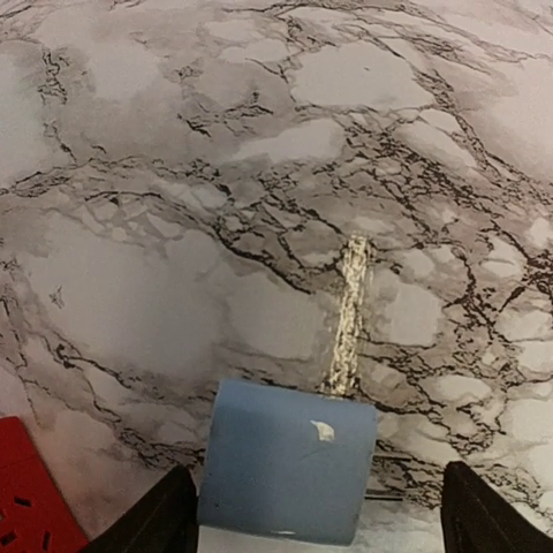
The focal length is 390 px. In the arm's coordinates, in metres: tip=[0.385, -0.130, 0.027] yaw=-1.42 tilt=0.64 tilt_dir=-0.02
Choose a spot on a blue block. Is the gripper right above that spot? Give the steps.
Blue block: at (289, 454)
Where the gripper would land: (319, 486)
Gap right in the picture ~ -0.008 m
Gap up in the picture ~ 0.011 m
Picture right, in the arm's axes = (cos(yaw), sin(yaw)) = (cos(-1.42), sin(-1.42)) = (0.150, -0.989)
Picture up, in the arm's axes = (-sin(yaw), cos(yaw)) = (0.989, 0.150)
Move = gap right * picture right + gap up * picture up = -0.008 * (0.150, -0.989) + 0.011 * (0.989, 0.150) = (0.010, 0.010) m
Goal = tip + move = (0.385, -0.130) + (0.010, 0.010) = (0.395, -0.120) m
Length of the move = sqrt(0.010**2 + 0.010**2) = 0.014 m
Lined up (within 0.02 m)? 0.014 < 0.02, so yes
